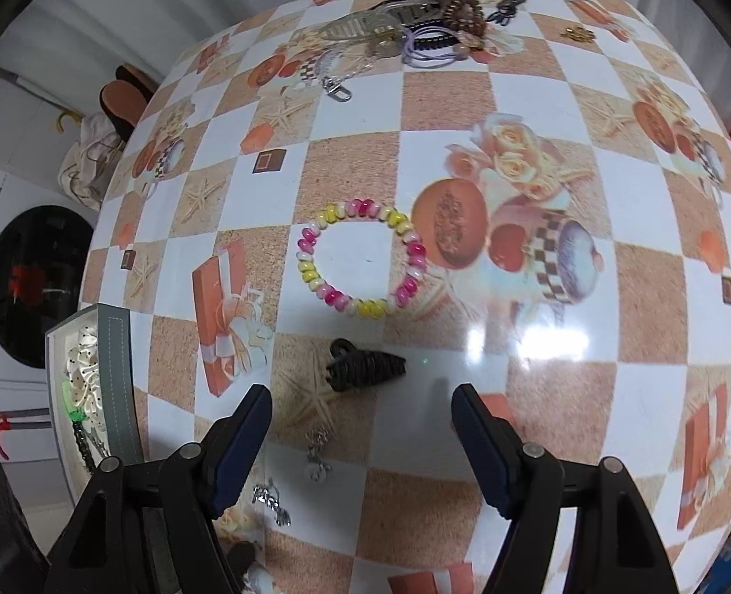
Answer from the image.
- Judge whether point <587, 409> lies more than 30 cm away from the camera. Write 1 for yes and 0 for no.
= 0
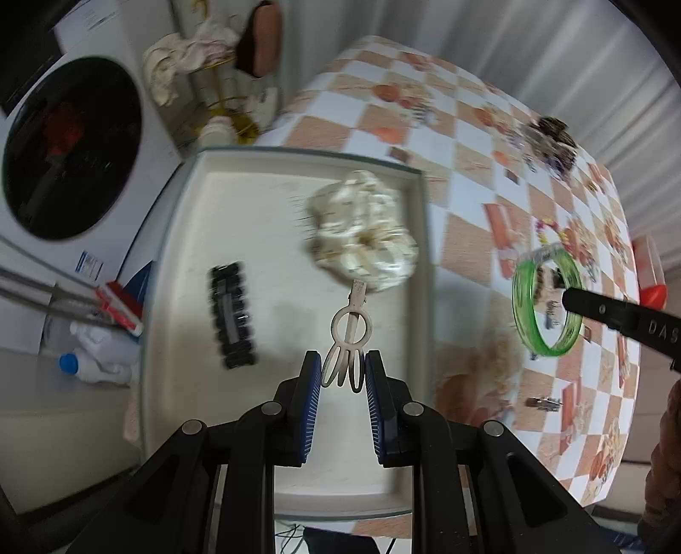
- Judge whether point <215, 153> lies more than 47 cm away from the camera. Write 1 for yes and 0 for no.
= 0
